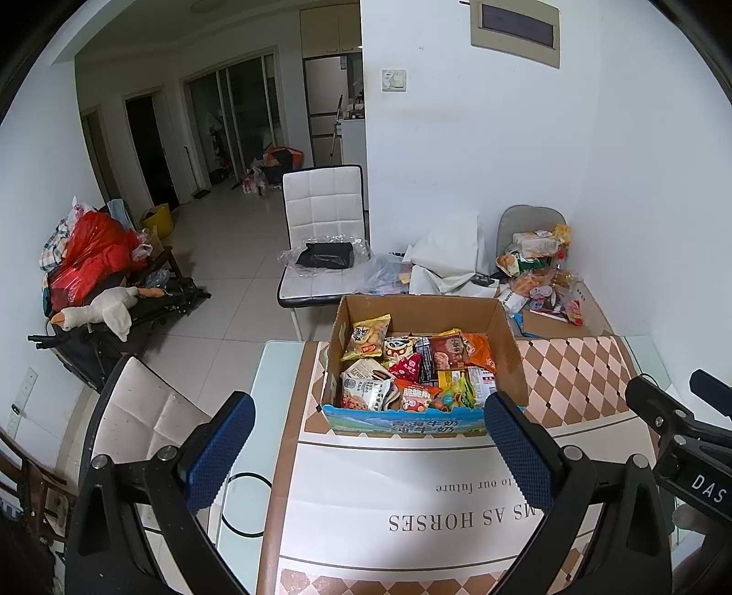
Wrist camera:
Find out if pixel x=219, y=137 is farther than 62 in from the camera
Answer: Yep.
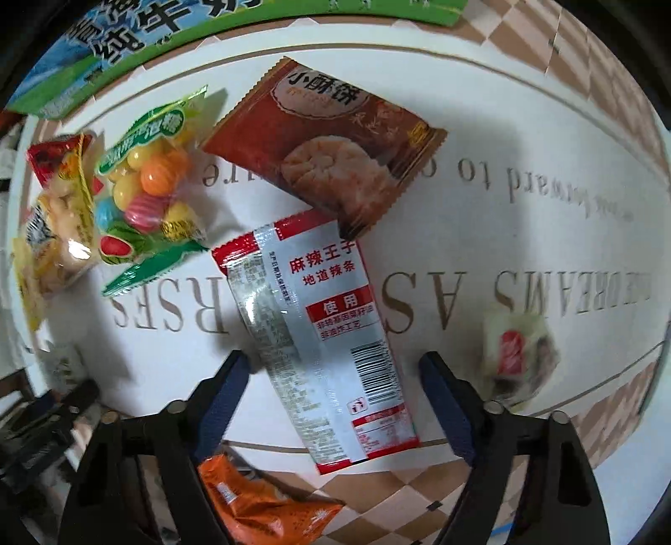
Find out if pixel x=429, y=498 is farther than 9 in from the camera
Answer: Nope.
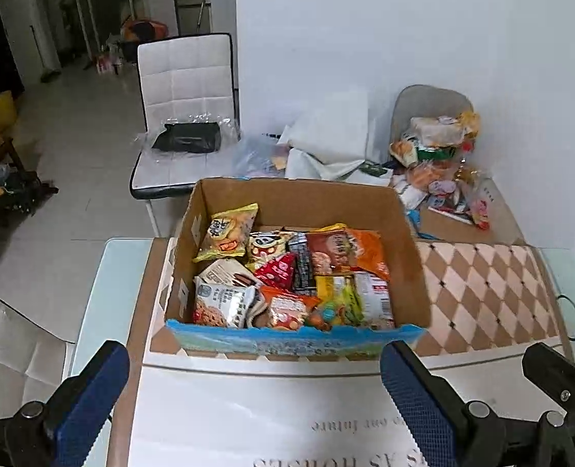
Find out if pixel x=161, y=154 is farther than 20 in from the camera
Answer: Yep.
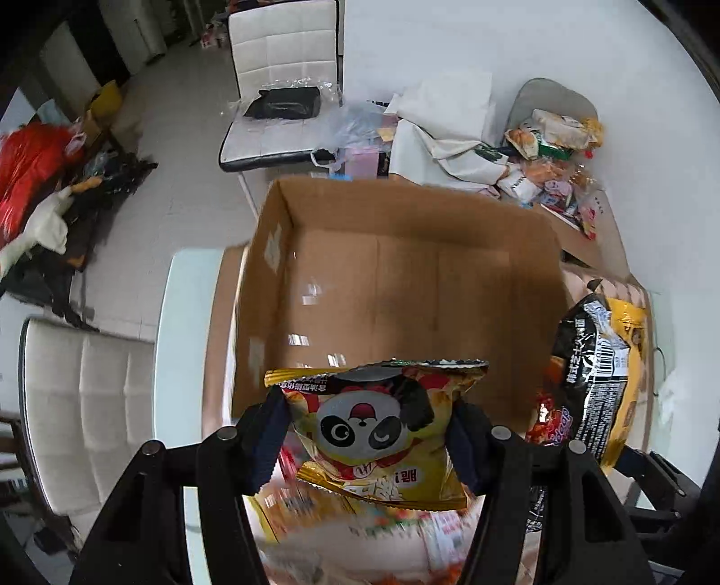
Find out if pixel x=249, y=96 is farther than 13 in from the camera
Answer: Yep.
